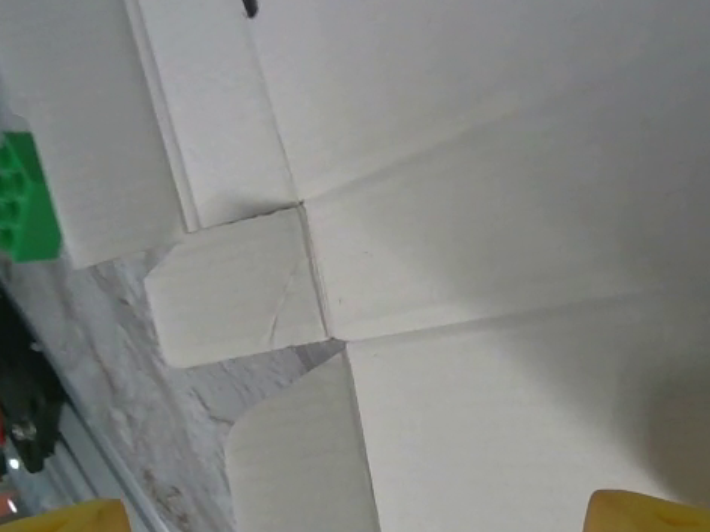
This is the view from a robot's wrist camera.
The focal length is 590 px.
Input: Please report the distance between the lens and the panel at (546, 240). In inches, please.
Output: Its depth is about 4.6 inches.
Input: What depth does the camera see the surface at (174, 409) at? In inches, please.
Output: Roughly 8.7 inches from the viewpoint.
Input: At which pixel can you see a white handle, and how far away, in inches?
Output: I can't spot any white handle.
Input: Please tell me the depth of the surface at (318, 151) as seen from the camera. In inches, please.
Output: Around 6.0 inches.
